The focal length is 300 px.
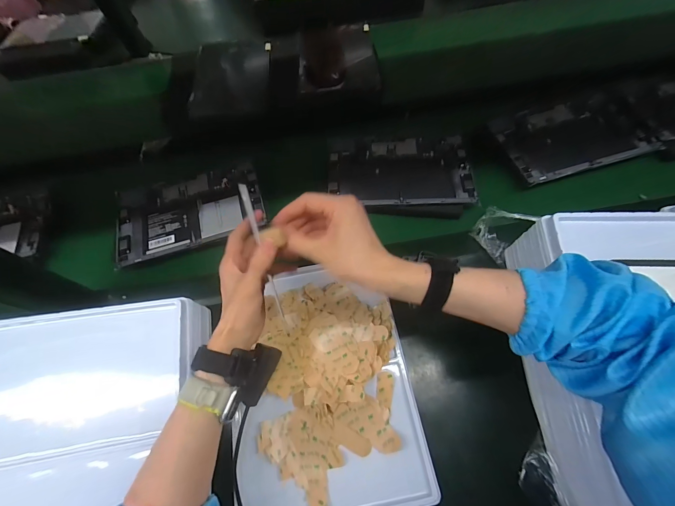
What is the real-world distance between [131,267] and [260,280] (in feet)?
1.01

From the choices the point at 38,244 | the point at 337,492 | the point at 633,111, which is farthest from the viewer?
the point at 633,111

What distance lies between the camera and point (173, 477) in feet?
0.90

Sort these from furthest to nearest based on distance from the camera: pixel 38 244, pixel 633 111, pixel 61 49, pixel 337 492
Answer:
1. pixel 61 49
2. pixel 633 111
3. pixel 38 244
4. pixel 337 492

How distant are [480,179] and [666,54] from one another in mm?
471

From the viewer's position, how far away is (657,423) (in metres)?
0.21

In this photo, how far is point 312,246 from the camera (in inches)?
12.34

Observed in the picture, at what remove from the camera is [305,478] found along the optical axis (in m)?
0.37

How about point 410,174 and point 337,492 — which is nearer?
point 337,492

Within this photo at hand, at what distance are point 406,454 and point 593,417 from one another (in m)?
0.20

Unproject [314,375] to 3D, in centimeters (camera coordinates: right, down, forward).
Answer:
(-3.1, 16.5, 40.8)

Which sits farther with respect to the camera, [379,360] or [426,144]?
[426,144]

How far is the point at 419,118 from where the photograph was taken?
654 mm

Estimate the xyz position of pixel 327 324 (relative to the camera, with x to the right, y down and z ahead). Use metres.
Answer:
(-0.014, 0.103, 0.438)

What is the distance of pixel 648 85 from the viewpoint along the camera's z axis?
650 mm

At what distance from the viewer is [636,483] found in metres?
0.22

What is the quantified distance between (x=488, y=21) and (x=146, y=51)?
0.97 metres

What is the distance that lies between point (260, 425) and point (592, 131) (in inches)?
30.18

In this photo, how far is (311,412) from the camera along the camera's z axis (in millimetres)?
396

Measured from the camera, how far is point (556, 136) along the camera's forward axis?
1.883 feet

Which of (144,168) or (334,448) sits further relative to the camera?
(144,168)

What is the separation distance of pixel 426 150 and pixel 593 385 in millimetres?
443

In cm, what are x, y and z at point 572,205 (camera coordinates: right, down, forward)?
(45.9, -9.2, 59.2)
